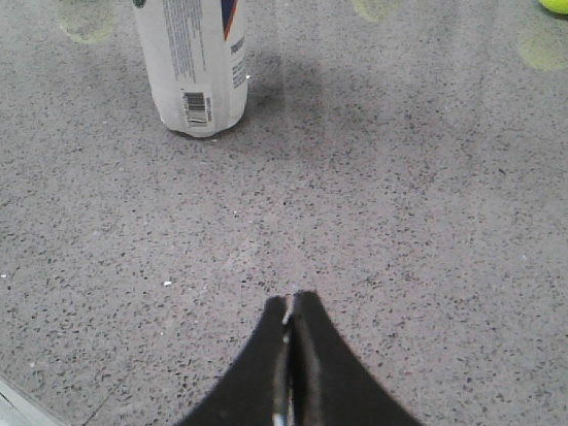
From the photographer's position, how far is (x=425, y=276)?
294 mm

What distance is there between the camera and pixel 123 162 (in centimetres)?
37.7

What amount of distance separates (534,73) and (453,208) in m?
0.184

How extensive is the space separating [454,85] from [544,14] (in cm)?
16.0

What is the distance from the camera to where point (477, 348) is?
263 millimetres

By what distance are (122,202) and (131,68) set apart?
0.175 metres

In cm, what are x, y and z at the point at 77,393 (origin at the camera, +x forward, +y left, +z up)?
(26.0, 10.2, -8.9)

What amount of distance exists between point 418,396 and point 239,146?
21.6 centimetres

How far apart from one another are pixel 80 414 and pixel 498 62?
16.27 inches

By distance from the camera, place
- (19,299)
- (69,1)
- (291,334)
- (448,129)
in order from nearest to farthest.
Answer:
(291,334)
(19,299)
(448,129)
(69,1)

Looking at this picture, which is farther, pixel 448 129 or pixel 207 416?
pixel 448 129

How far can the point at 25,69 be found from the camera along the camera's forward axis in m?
0.473

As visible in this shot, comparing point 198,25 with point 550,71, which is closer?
point 198,25

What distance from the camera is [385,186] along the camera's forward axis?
34.5 cm

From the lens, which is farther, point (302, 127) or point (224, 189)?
point (302, 127)

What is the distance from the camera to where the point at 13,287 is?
306 millimetres

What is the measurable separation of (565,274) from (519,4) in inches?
13.46

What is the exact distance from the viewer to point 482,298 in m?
0.282

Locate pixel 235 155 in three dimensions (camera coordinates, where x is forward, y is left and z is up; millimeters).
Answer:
(376, 36, 43)

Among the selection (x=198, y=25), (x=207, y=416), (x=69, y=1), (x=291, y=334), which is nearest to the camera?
(x=207, y=416)

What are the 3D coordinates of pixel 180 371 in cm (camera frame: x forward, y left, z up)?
(26.4, 5.2, -8.1)

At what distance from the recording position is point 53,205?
1.150 feet

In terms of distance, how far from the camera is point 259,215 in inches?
13.16
